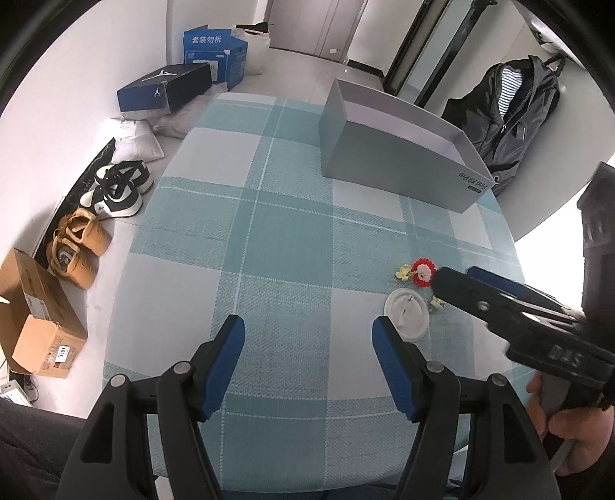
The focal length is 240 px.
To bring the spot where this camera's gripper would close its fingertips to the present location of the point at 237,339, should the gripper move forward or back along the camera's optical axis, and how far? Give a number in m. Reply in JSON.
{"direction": "back", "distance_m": 0.031}

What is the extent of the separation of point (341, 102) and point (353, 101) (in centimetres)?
7.2

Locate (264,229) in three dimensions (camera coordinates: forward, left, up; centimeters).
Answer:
(16.5, 3.0, 2.4)

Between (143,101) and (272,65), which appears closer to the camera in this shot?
(143,101)

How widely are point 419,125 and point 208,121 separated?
0.800 ft

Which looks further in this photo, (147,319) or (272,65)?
(272,65)

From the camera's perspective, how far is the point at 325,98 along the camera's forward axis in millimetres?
1150

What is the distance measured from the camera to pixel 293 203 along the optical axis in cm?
18.1

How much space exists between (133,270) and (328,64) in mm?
2267

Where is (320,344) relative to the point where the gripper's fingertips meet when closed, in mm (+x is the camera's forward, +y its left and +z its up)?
(11, -9, -16)

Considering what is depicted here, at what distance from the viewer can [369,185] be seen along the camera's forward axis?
0.688 ft

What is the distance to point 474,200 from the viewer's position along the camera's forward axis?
8.39 inches

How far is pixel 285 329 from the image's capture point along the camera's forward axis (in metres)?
0.140

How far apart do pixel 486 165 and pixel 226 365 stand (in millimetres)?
584

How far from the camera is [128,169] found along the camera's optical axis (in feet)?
1.785

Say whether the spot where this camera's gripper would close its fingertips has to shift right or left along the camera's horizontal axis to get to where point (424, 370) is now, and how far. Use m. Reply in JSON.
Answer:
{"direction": "right", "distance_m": 0.043}

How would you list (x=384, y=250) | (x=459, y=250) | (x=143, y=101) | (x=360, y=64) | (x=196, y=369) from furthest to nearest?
(x=360, y=64) → (x=143, y=101) → (x=459, y=250) → (x=384, y=250) → (x=196, y=369)

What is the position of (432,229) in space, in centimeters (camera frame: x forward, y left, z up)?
(21.1, -12.4, 3.3)

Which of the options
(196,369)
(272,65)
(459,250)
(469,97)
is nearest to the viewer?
(196,369)

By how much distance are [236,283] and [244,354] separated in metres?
0.045

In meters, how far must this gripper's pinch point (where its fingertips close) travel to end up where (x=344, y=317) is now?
0.033

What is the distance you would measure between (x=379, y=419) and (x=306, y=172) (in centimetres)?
20.2

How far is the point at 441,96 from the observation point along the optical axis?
2.155ft

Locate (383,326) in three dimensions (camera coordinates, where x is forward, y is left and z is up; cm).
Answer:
(10.2, -3.5, -2.9)

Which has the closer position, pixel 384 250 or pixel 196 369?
pixel 196 369

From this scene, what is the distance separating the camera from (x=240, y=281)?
0.145 meters

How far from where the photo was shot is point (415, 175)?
0.192 metres
